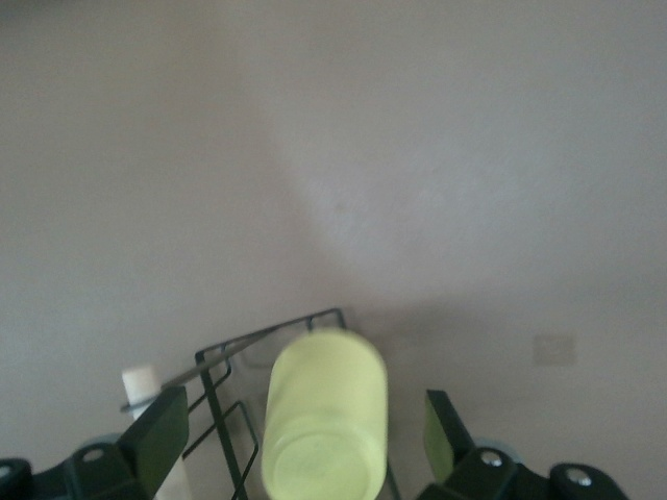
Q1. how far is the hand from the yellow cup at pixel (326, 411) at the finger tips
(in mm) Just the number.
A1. 9

